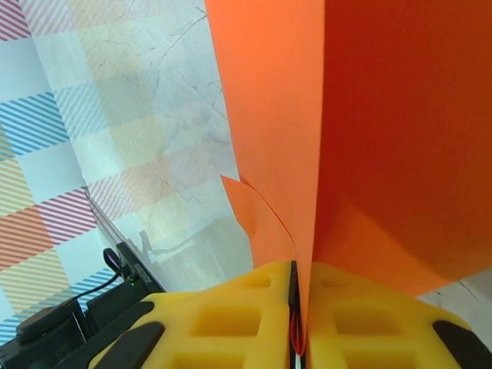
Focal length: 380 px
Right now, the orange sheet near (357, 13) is 6.3 cm from the gripper tips.
